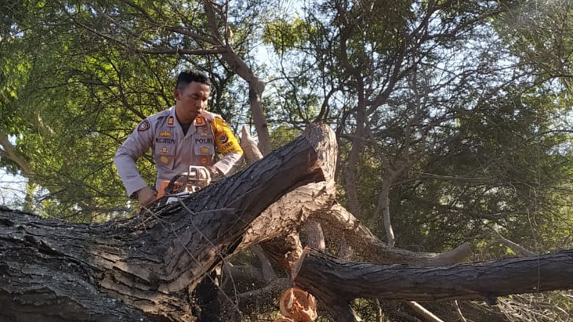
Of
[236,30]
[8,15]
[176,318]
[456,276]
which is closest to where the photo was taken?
[176,318]

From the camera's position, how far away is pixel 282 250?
4781 millimetres

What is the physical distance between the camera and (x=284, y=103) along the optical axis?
25.9 ft

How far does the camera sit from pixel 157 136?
458 centimetres

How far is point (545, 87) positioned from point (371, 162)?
187 cm

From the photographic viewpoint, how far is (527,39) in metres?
6.84

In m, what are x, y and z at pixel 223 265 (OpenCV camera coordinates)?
(-0.37, 0.61, 4.29)

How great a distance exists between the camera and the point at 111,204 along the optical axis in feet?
24.1

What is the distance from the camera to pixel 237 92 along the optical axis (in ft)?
25.9

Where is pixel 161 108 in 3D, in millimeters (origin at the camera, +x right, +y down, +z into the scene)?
(-1300, -550, 7708)

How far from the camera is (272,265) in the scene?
5747mm

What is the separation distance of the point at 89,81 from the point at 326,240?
9.96 feet

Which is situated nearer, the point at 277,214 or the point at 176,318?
the point at 176,318

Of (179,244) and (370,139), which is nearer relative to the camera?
(179,244)

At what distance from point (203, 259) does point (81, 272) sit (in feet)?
2.23

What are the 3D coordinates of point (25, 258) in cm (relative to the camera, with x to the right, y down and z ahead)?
(-102, 38, 293)

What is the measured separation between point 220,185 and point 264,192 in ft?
0.76

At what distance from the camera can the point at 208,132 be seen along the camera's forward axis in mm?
4622

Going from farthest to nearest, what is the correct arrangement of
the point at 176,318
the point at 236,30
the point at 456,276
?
the point at 236,30, the point at 456,276, the point at 176,318

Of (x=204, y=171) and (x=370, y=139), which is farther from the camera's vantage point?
(x=370, y=139)

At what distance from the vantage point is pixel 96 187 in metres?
7.64

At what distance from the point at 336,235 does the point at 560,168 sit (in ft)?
9.70

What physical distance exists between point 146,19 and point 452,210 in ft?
11.7
